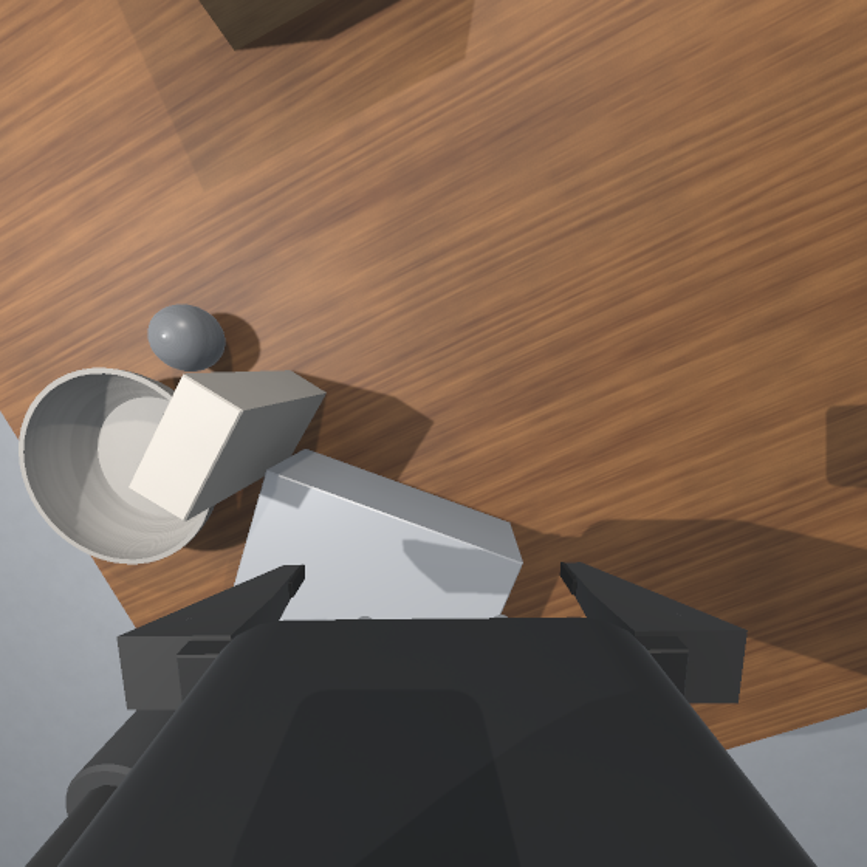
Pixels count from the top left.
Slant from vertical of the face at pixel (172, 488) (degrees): 90
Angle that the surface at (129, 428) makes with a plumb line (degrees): 90
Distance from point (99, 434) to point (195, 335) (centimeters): 11
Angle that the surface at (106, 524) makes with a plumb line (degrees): 30
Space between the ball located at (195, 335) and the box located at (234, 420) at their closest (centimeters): 4
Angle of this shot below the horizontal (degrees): 79
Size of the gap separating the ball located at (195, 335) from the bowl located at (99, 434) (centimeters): 1
